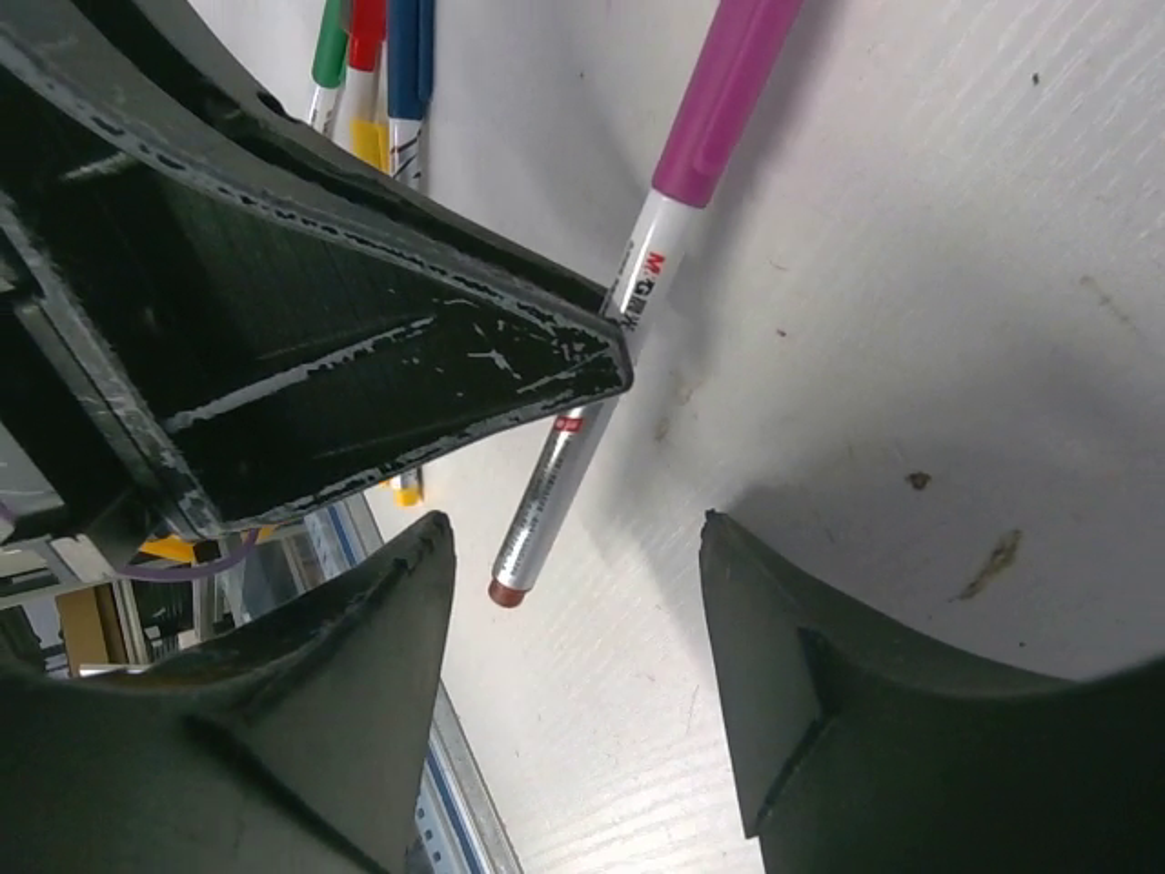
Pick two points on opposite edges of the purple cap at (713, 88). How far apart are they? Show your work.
Real size ≈ 1.1 cm
Edges: (691, 78), (752, 106)
Apparent size = √((752 - 691)² + (106 - 78)²) = 67 px
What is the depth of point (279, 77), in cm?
32.6
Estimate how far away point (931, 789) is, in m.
0.06
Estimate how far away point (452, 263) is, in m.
0.12
